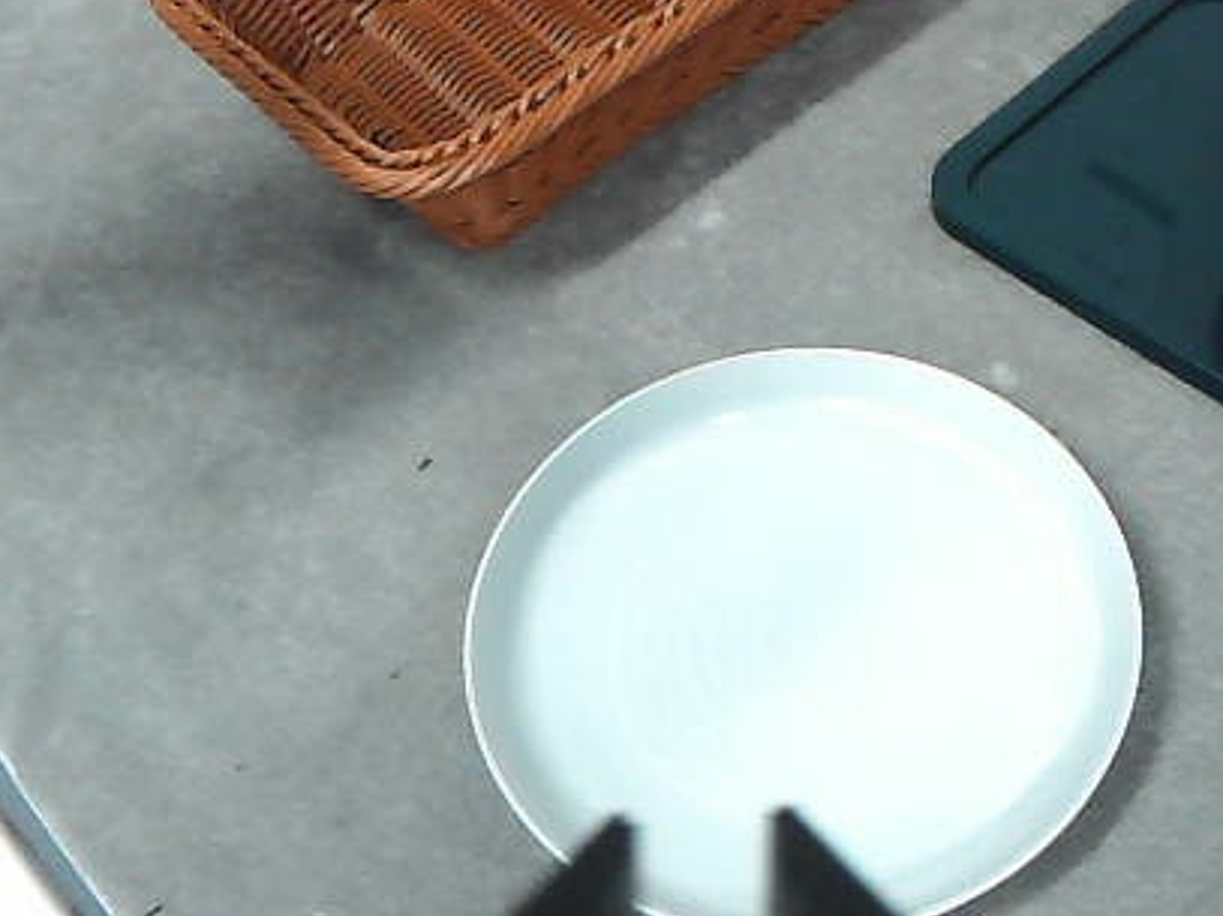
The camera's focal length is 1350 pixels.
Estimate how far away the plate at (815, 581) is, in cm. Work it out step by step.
Real size ~ 18.5 cm
Opposite edges: (466, 679), (1137, 601)
Size in pixels = sqrt((1137 - 466)**2 + (679 - 601)**2) = 676 px
Depth = focal length * real size / size in pixels = 1350 * 18.5 / 676 = 36.9 cm
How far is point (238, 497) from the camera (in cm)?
44.8
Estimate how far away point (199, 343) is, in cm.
49.0
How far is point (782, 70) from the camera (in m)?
0.52
